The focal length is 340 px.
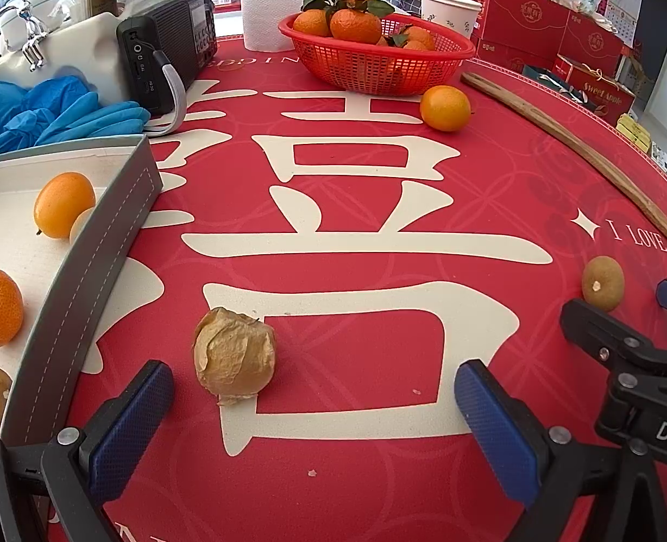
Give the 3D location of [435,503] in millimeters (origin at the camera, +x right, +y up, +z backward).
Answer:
(35, -77, -88)

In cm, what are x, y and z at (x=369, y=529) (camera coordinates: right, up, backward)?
(1.3, -8.3, -8.3)

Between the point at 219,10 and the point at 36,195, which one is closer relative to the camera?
the point at 36,195

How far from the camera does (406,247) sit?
0.491 feet

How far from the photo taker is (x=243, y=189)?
0.17 m

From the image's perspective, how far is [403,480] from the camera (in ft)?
0.31

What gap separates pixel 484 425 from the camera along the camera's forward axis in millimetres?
85

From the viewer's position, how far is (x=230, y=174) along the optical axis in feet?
0.58

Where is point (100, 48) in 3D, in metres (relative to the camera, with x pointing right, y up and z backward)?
(-0.167, 0.164, -0.158)

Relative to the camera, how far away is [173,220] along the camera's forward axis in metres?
0.15

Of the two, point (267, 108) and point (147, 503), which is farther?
point (267, 108)

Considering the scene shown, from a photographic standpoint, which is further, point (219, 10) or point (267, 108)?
point (219, 10)

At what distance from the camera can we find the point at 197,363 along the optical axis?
9.4cm

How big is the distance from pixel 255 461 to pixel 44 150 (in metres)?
0.22

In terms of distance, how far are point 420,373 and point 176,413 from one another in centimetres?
8.9

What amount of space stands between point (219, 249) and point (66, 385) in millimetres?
91

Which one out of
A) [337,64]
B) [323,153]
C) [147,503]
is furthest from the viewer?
[337,64]

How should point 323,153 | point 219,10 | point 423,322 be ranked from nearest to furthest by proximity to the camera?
point 423,322 < point 323,153 < point 219,10

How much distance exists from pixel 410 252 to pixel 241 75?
0.24 meters

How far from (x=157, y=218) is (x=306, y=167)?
86 millimetres

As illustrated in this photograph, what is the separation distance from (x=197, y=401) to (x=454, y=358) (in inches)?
3.79

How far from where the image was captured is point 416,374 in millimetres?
115

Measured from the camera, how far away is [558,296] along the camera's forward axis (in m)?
0.14
